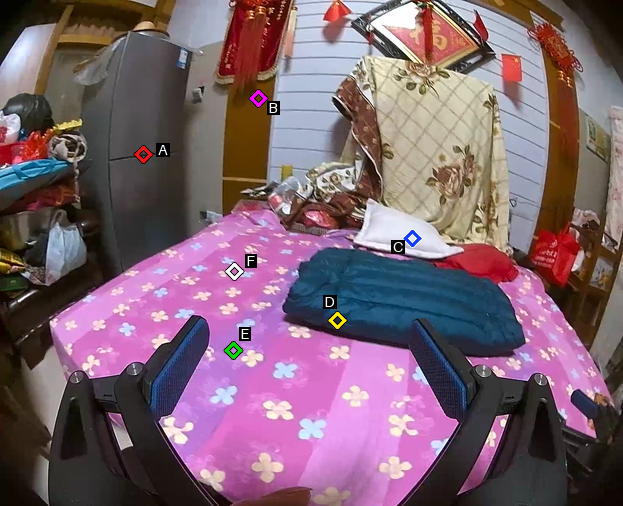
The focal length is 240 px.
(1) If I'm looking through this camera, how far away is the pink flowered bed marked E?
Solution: 38.3 centimetres.
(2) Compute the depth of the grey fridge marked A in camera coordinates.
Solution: 98.4 centimetres.
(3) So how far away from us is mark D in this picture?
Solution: 42.7 centimetres.
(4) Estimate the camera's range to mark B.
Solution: 123.3 centimetres.
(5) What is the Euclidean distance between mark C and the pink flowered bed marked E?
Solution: 74.3 centimetres.
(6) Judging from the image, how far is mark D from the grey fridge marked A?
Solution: 126.7 centimetres.
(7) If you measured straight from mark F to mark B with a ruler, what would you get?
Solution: 117.3 centimetres.
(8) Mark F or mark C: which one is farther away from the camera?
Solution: Mark C.
